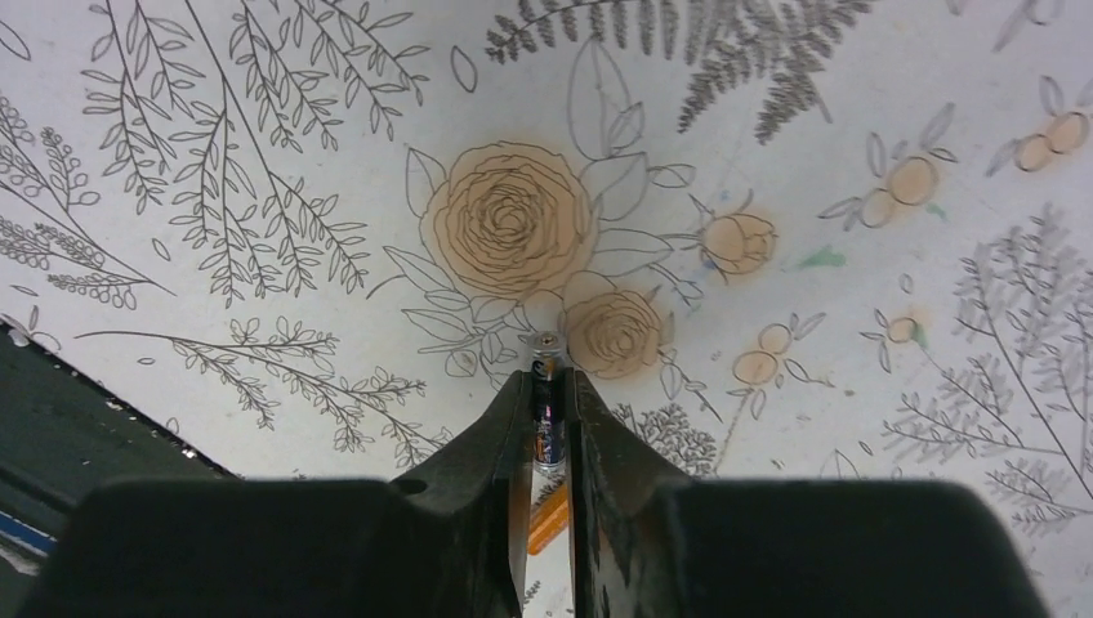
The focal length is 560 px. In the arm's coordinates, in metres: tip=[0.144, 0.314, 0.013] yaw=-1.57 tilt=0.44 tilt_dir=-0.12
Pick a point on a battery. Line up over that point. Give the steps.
Battery: at (548, 348)
Going straight down, the gripper lands at: (548, 378)
Gap right in the picture: about 0.001 m
Gap up in the picture: about 0.008 m
Picture right, in the arm's axes = (cos(yaw), sin(yaw)) = (cos(-1.57), sin(-1.57)) = (0.001, -1.000)
Picture up, in the arm's axes = (-sin(yaw), cos(yaw)) = (1.000, 0.001)
Move = gap right * picture right + gap up * picture up = 0.001 * (0.001, -1.000) + 0.008 * (1.000, 0.001) = (0.008, -0.001) m
Goal = tip + move = (0.144, 0.314) + (0.008, -0.001) = (0.152, 0.313) m
Length of the move = sqrt(0.008^2 + (-0.001)^2) = 0.008 m
Lined up before moving (within 0.02 m)? 0.008 < 0.02, so yes
